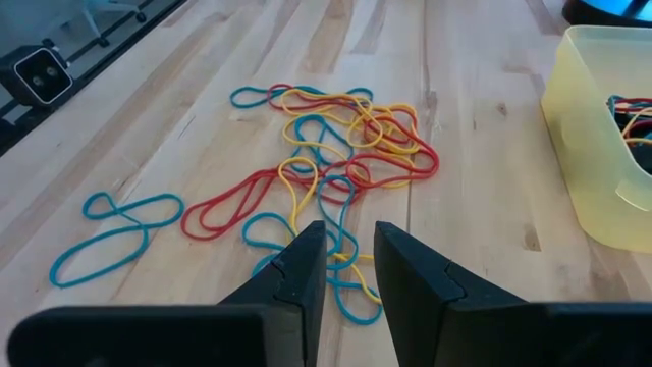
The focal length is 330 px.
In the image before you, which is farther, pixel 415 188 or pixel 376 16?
pixel 376 16

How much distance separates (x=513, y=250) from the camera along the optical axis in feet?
0.713

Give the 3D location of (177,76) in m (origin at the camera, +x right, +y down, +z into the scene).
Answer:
(-0.166, -0.120, 0.377)

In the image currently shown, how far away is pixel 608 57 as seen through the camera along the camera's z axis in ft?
0.937

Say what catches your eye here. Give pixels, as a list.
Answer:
- bands (326, 174)

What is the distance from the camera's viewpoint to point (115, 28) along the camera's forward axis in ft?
8.262

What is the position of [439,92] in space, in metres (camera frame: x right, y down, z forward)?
(0.117, -0.091, 0.336)

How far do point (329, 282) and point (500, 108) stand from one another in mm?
237

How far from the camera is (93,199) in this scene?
0.853 feet

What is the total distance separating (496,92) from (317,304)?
329mm

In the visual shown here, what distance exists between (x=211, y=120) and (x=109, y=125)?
10.1 centimetres

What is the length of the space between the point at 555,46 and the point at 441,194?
28.6cm

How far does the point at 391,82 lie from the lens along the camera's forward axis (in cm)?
35.0

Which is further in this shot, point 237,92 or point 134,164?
point 237,92

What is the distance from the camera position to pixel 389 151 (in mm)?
280

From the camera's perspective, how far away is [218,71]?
38.0 cm

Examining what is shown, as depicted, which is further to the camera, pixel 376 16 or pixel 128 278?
pixel 376 16

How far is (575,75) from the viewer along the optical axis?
24.8cm
